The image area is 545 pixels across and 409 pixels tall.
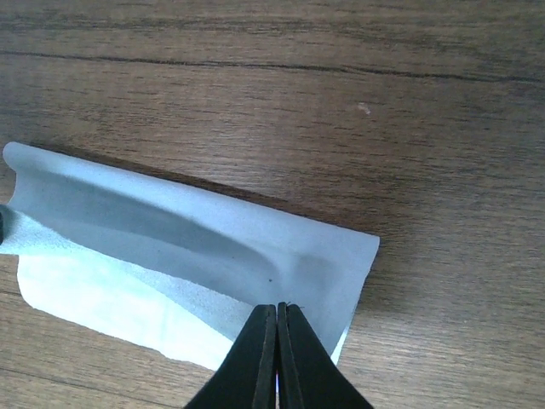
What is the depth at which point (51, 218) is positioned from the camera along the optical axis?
12.1 cm

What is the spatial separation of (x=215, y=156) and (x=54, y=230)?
0.07m

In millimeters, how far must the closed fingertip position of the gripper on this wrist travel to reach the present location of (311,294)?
19

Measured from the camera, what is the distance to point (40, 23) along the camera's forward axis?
4.49 inches

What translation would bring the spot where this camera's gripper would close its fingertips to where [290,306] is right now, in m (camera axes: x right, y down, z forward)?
(0.004, -0.007, -0.005)

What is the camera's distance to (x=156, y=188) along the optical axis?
115 mm

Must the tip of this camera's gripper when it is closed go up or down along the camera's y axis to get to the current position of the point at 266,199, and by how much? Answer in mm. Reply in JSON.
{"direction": "up", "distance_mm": 36}

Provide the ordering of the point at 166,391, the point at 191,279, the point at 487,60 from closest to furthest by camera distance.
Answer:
the point at 487,60
the point at 191,279
the point at 166,391

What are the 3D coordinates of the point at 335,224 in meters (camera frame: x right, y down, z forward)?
(0.021, 0.007, 0.110)

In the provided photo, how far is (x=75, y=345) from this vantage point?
0.14 meters

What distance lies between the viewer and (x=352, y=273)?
0.11 m

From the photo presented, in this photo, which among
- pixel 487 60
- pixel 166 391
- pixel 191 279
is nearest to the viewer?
pixel 487 60

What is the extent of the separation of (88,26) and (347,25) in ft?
0.28

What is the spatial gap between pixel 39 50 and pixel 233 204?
8.8 cm

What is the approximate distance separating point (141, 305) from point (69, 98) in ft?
0.27

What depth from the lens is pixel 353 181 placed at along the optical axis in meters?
0.11

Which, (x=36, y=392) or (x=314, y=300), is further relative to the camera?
(x=36, y=392)

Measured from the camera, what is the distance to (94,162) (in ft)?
0.40

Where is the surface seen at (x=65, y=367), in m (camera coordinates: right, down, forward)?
(-0.092, 0.073, 0.146)

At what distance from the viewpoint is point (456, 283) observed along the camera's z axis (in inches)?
4.19

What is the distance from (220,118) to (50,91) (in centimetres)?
6.5

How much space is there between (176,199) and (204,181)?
0.01 m

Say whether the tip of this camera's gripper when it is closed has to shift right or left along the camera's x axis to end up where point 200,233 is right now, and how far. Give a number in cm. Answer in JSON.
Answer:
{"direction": "left", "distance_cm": 2.6}

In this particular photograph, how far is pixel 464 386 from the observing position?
0.11 metres

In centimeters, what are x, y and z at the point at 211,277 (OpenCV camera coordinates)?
(-2.0, 2.5, 11.2)

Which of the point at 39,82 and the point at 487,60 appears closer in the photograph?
the point at 487,60
